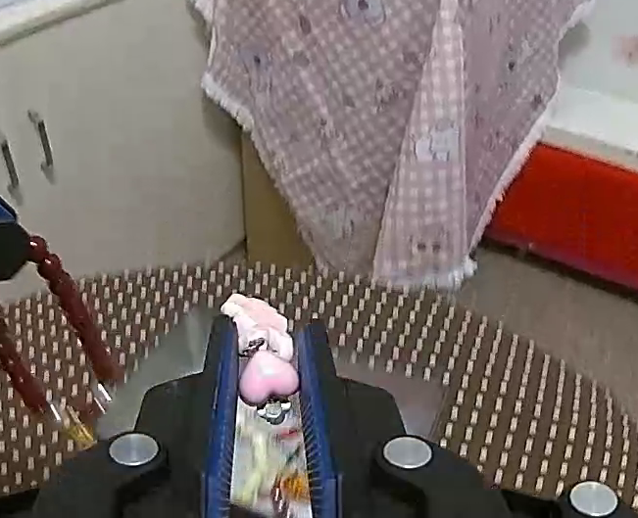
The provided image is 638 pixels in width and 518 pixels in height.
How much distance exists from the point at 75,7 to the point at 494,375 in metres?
0.784

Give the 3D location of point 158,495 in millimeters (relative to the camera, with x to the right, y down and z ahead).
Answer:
(-21, 33, 77)

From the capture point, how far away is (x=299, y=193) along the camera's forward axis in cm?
117.3

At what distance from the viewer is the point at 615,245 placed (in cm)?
130.1

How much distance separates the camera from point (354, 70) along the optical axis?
977 millimetres

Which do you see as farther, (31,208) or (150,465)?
(31,208)

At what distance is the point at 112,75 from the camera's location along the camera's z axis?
3.009 ft

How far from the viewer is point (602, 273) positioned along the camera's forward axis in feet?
4.468

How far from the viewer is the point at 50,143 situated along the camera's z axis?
33.92 inches

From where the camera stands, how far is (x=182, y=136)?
112.5 cm

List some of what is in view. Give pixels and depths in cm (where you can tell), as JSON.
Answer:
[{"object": "bracelet", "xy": [56, 323]}, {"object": "metal box", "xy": [423, 411], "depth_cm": 28.0}]

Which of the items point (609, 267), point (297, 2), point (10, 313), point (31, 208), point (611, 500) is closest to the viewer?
point (611, 500)

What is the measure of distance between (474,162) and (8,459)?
919 mm

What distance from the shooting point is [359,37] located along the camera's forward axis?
3.095 ft

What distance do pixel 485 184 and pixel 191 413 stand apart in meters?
1.157

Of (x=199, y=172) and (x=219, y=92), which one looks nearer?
(x=219, y=92)

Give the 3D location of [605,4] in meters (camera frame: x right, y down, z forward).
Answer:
(0.745, -0.619, 1.319)

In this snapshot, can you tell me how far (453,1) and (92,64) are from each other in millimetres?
566
